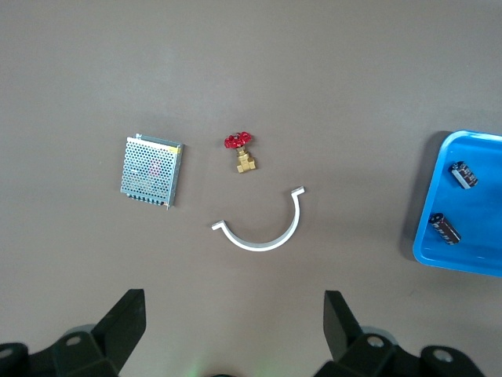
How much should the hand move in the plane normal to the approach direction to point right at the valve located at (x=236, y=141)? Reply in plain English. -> In gripper coordinates, pointing the fingers straight at the valve located at (x=236, y=141) calls for a shift of 0.022 meters to the left and 0.119 meters up.
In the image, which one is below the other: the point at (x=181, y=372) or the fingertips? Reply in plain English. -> The point at (x=181, y=372) appears below the fingertips in the image.
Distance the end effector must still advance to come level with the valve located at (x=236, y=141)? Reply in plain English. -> The along-axis distance from the fingertips to the valve located at (x=236, y=141) works out to 0.404 meters.
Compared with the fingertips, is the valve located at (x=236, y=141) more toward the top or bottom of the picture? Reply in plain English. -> The valve located at (x=236, y=141) is closer to the top edge than the fingertips.
